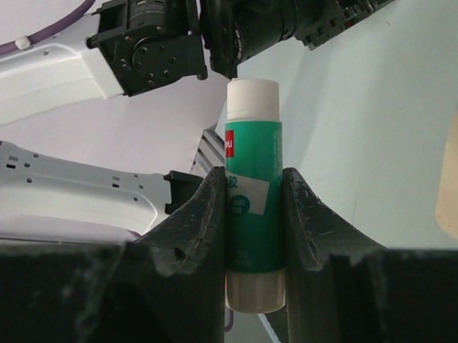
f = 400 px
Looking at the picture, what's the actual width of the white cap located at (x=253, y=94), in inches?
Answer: 0.7 inches
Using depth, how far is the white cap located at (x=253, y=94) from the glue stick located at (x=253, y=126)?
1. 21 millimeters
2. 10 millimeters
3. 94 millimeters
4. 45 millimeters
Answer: 2
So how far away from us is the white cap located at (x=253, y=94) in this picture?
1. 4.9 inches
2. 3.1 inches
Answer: 1
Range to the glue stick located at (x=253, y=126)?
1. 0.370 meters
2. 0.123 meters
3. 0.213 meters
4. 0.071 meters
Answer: 2
